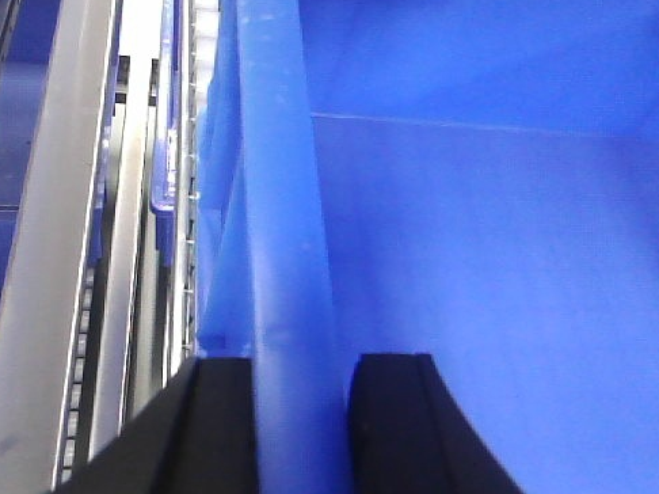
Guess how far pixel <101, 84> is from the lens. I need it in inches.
around 16.8 inches
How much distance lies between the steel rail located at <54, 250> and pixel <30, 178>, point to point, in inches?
around 2.0 inches
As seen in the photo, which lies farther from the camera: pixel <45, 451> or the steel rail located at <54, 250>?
the steel rail located at <54, 250>
